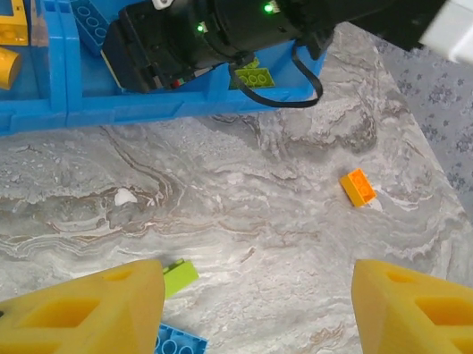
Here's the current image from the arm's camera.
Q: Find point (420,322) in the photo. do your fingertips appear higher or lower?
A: Higher.
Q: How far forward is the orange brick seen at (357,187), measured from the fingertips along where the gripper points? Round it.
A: 36 centimeters.
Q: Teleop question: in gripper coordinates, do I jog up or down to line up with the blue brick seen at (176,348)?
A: Down.
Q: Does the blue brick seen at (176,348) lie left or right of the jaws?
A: Left.
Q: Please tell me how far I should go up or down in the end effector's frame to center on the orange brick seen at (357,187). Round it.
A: 19 centimeters down.
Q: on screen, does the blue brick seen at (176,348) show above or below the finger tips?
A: Below.
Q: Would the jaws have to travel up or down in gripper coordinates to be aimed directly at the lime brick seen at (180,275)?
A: Down.
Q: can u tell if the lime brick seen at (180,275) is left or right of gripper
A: Left.
